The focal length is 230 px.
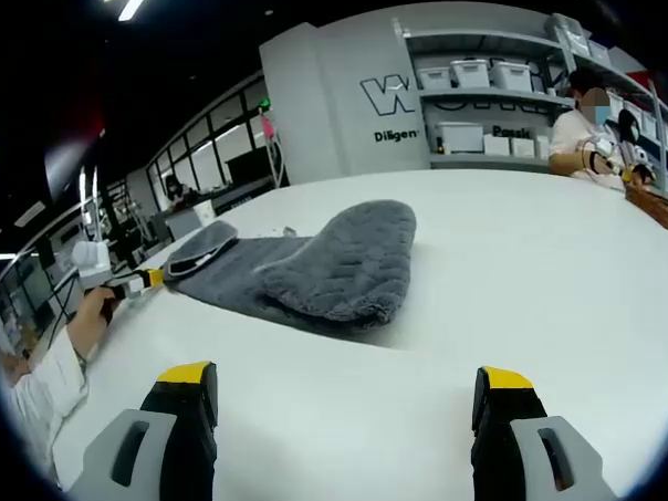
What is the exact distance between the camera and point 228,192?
2.255m

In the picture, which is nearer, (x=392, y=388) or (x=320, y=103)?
(x=392, y=388)

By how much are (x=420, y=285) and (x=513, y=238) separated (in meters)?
0.170

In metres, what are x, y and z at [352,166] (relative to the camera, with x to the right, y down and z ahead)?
(0.206, -0.972, 2.576)

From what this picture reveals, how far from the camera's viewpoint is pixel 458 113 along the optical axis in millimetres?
1839

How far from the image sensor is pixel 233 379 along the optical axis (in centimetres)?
15.2

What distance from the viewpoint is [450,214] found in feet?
1.194

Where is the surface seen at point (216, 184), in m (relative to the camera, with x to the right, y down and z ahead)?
(-2.392, -1.372, 4.201)

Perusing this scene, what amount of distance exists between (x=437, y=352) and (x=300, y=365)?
0.100 m

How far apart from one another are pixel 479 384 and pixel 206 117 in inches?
199.43

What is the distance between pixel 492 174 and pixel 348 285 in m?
0.719

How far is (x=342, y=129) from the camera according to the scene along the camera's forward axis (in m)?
2.403

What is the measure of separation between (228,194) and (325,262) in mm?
2391

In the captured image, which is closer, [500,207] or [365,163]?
[500,207]

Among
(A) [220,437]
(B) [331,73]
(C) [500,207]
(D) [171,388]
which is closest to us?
(D) [171,388]

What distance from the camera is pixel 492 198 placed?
0.403 meters

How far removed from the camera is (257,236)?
1.567 feet

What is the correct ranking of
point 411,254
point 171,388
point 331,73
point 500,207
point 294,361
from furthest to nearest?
point 331,73 > point 500,207 > point 411,254 > point 294,361 > point 171,388

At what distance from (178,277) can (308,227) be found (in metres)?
0.258

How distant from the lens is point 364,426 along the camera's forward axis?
0.343 ft

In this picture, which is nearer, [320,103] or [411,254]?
[411,254]

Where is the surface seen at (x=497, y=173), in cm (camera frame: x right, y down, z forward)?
(55.0, -27.2, 62.3)

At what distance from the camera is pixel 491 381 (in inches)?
2.85
